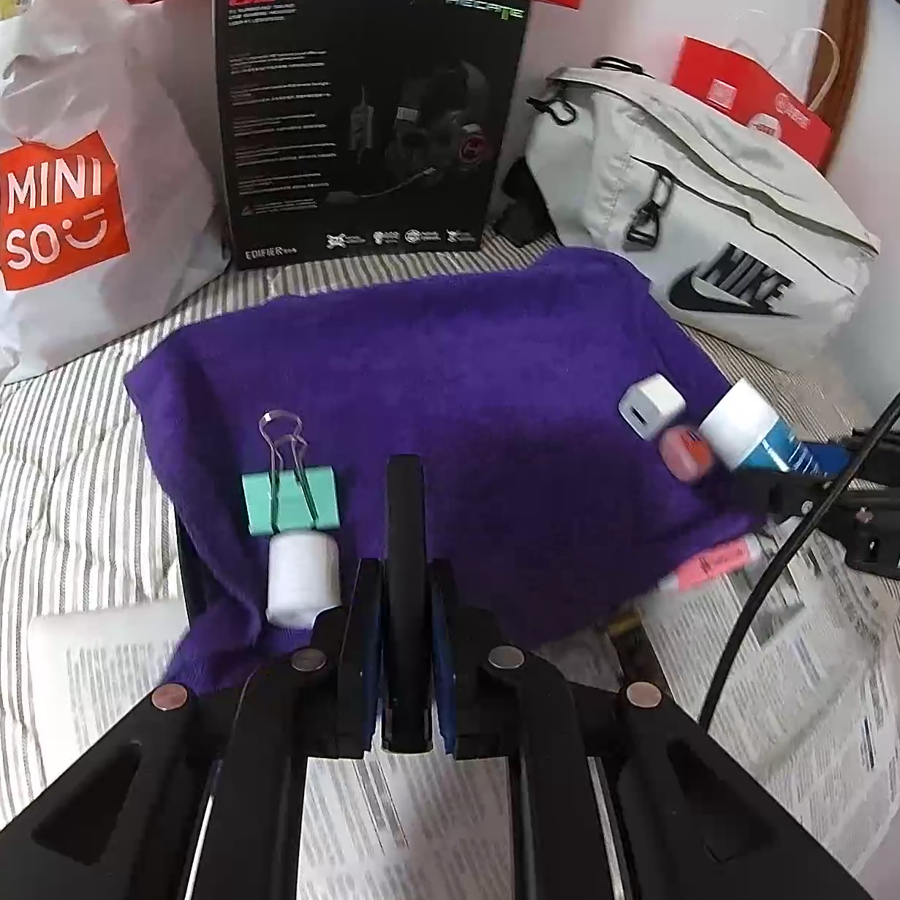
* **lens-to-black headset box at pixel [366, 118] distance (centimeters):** 24.2
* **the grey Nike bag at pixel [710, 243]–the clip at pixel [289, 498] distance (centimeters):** 35.5
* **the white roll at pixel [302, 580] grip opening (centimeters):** 2.7
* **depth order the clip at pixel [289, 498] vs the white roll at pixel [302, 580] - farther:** clip
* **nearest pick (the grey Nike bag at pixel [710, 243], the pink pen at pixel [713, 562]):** pink pen
